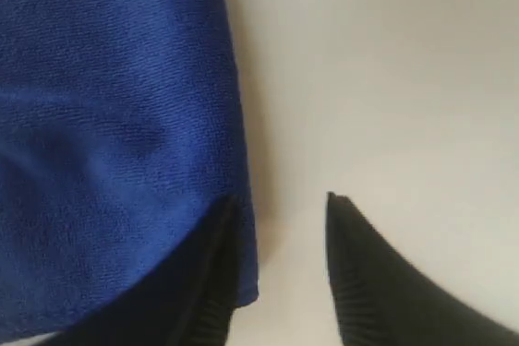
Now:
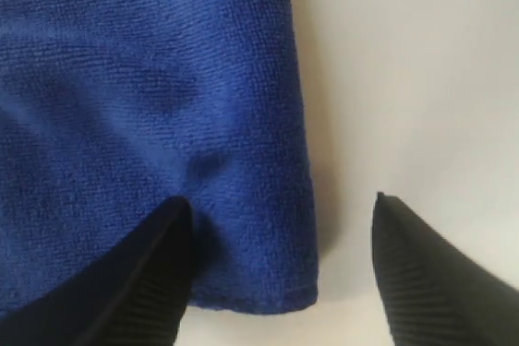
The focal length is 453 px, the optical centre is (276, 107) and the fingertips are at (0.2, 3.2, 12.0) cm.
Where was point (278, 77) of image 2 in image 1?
[227, 127]
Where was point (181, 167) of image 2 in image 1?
[150, 199]
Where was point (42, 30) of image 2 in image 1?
[43, 95]
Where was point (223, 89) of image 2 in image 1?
[186, 137]
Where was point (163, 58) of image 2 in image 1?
[139, 114]
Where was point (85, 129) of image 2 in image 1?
[76, 172]
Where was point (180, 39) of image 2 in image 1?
[151, 99]
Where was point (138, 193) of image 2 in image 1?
[117, 222]
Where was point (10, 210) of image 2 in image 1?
[18, 239]
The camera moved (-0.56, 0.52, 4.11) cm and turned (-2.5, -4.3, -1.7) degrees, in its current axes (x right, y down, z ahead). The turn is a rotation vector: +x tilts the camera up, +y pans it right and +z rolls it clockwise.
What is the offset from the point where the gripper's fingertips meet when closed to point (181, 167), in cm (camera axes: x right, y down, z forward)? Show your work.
Same point in image 1: (150, 199)
Lens distortion: small
Corrected for the turn = (150, 199) rotated by (2.5, 4.3, 1.7) degrees = (184, 174)
Disparity in y = 174 - 167 = 7 px, too small to triangulate
Depth by eye ≈ 11.8 cm
Right of the camera = (x - centre x) × depth / focal length = (181 - 276) × 11.8 / 453 = -2.5 cm
Down from the camera = (y - centre y) × depth / focal length = (167 - 107) × 11.8 / 453 = 1.6 cm
From the fingertips = (right, down, depth) - fingertips = (-2.5, 1.6, 11.8) - (0.2, 3.2, 12.0) = (-2.7, -1.6, -0.2) cm
Between the fingers? maybe
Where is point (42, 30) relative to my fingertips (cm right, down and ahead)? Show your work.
Same point in image 1: (43, 95)
Lens distortion: small
Corrected for the turn = (43, 95) rotated by (2.5, 4.3, 1.7) degrees = (85, 70)
Disparity in x = 85 - 42 = 43 px
Pixels from centre = 85 - 276 = -191 px
Depth = (focal length × move right - pixels from centre × move ahead) / disparity = (453 × (-0.56) - (-191) × 4.11) / 43 = (-253.68 - (-785.01)) / 43 = 531.33 / 43 = 12.4 cm
Right of the camera = (x - centre x) × depth / focal length = (42 - 276) × 12.4 / 453 = -6.4 cm
Down from the camera = (y - centre y) × depth / focal length = (30 - 107) × 12.4 / 453 = -2.1 cm
From the fingertips = (right, down, depth) - fingertips = (-6.4, -2.1, 12.4) - (0.2, 3.2, 12.0) = (-6.6, -5.3, 0.4) cm
Between the fingers? no
